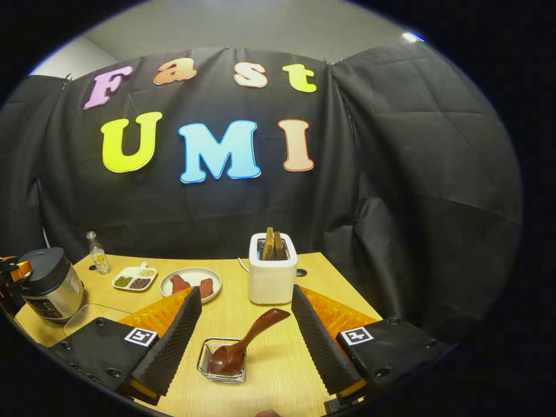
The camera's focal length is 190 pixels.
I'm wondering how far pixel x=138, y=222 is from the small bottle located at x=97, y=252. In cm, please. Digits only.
31.1
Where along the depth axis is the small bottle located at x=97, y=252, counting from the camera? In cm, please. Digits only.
42.5
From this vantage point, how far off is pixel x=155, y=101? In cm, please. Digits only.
62.1
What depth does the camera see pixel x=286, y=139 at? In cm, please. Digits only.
84.8
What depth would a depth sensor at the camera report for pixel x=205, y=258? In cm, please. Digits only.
85.6
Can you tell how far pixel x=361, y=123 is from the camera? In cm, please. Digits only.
81.6
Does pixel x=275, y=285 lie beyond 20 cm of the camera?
Yes
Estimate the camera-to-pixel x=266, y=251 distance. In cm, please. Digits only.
45.5
